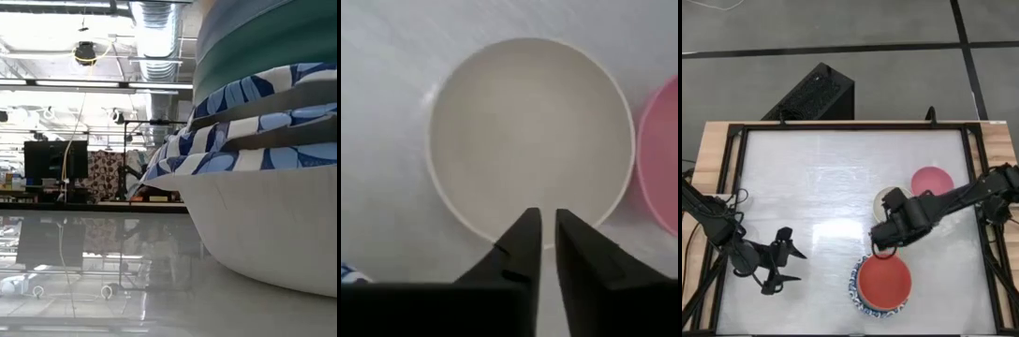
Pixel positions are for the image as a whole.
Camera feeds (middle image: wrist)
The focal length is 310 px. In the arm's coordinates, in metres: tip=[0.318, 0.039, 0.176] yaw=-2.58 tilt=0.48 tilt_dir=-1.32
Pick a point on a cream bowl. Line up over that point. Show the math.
Cream bowl: at (531, 131)
Where the gripper would land: (501, 208)
Error right in the image ≈ 0.031 m
Error up in the image ≈ 0.070 m
Image right, in the arm's axes = (cos(yaw), sin(yaw)) = (cos(-2.58), sin(-2.58)) = (-0.846, -0.533)
Image up, in the arm's axes = (-sin(yaw), cos(yaw)) = (0.533, -0.846)
Move = error right × image right + error up × image up = 0.031 × (-0.846, -0.533) + 0.070 × (0.533, -0.846) = (0.011, -0.076) m
New position = tip + move = (0.318, 0.039) + (0.011, -0.076) = (0.329, -0.037) m
Distance to move = √(0.011² + (-0.076)²) = 0.077 m
Lined up before moving (within 0.02 m)? 0.077 ≥ 0.02, so no
